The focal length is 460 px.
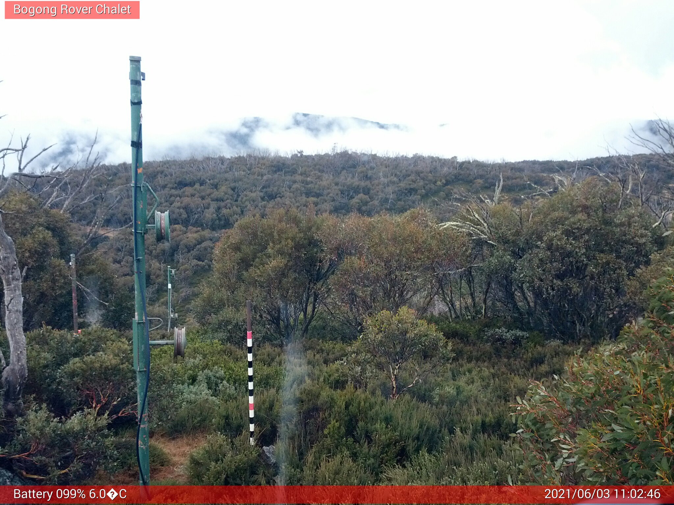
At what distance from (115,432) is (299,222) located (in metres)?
9.29

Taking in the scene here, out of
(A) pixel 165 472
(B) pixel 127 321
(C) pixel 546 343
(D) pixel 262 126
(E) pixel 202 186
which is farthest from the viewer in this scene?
(D) pixel 262 126

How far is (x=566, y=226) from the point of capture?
42.0 ft

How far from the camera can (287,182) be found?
4009 cm

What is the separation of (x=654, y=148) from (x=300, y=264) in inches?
519

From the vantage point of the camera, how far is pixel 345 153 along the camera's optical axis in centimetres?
5500

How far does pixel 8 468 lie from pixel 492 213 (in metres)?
14.9

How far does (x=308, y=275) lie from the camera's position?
14.4 m

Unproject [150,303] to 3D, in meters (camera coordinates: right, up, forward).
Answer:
(-9.87, -2.70, 24.55)

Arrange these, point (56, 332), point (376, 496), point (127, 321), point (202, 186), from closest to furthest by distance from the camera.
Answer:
point (376, 496) → point (56, 332) → point (127, 321) → point (202, 186)

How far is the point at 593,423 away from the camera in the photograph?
3.15 m

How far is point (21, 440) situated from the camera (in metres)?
4.95

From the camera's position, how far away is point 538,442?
14.0 feet

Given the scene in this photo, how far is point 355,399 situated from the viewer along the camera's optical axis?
6.95m

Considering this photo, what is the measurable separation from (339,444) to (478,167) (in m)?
44.7

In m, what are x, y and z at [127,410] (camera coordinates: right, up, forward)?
(-2.85, -2.15, 6.30)

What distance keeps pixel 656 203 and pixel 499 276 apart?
39.2 ft

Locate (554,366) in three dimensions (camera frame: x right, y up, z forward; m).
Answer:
(5.00, -2.62, 10.62)

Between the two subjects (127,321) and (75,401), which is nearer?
(75,401)

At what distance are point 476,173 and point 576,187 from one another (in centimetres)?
3107

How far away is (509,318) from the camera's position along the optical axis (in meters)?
15.7

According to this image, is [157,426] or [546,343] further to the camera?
[546,343]
